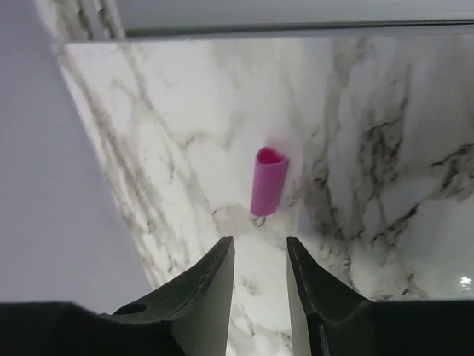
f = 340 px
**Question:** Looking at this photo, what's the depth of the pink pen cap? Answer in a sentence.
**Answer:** The z-distance from the camera to the pink pen cap is 14.1 centimetres.

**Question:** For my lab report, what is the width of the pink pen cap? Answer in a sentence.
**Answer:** Side to side, the width of the pink pen cap is about 1.3 centimetres.

